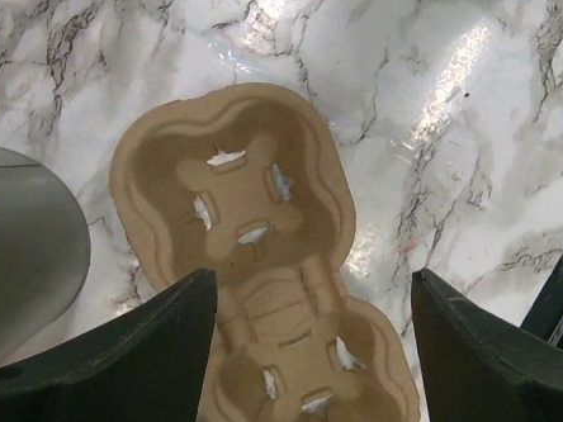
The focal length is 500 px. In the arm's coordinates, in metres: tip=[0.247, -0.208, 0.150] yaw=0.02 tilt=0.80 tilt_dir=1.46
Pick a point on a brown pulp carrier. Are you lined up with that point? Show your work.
Brown pulp carrier: pixel (230, 183)
Where the gripper would land if lowered vertically: (290, 231)
Error right in the picture ~ -0.032 m
Error up in the picture ~ 0.028 m
Picture right, in the arm's axes = (cos(yaw), sin(yaw)) = (cos(0.02), sin(0.02)) = (1.000, 0.020)
Picture up, in the arm's axes = (-sin(yaw), cos(yaw)) = (-0.020, 1.000)
Move = error right * picture right + error up * picture up = -0.032 * (1.000, 0.020) + 0.028 * (-0.020, 1.000) = (-0.033, 0.027) m
Target = tip + move = (0.247, -0.208) + (-0.033, 0.027) = (0.214, -0.181) m
Length of the move = sqrt((-0.033)**2 + 0.027**2) = 0.043 m
Lined up (within 0.02 m)? 0.043 >= 0.02, so no
